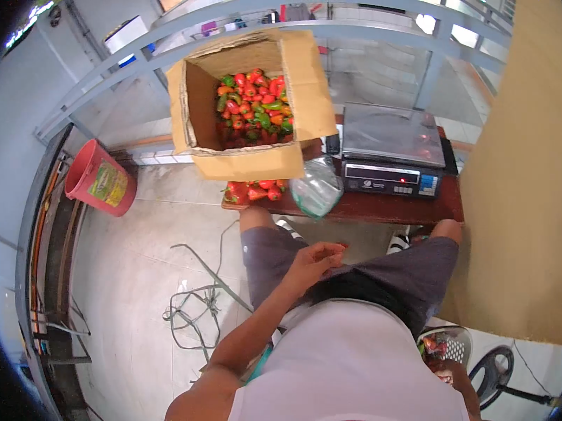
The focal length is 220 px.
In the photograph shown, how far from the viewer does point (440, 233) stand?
1.576ft

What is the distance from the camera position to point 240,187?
0.722m

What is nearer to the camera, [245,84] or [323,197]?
[323,197]

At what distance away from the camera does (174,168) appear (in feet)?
4.821

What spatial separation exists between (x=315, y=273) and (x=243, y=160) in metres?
0.310

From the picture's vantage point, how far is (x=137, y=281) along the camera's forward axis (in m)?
1.228

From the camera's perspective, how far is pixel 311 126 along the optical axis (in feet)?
1.524

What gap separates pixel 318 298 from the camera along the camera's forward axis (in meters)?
0.477

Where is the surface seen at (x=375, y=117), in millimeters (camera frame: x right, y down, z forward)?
(319, -318, 635)

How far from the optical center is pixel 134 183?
4.974 feet

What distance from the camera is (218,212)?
4.108 ft

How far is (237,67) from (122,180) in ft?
4.273

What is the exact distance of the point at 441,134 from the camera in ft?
2.295

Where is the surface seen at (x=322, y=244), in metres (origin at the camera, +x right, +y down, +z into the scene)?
(0.086, 0.070, 0.440)

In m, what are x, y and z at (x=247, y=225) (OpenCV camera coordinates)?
(-0.097, 0.044, 0.624)

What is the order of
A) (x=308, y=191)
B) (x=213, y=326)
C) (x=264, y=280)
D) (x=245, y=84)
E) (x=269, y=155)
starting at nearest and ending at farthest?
(x=269, y=155) → (x=264, y=280) → (x=308, y=191) → (x=245, y=84) → (x=213, y=326)

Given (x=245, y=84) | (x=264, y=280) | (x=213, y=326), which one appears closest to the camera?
(x=264, y=280)

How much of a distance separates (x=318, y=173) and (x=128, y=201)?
161.5 centimetres

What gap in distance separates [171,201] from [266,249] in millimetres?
1116

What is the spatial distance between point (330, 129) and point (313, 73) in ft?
0.468

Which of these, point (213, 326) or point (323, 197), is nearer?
point (323, 197)

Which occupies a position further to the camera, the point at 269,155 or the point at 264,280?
the point at 264,280

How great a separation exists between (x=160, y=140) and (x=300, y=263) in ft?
5.164
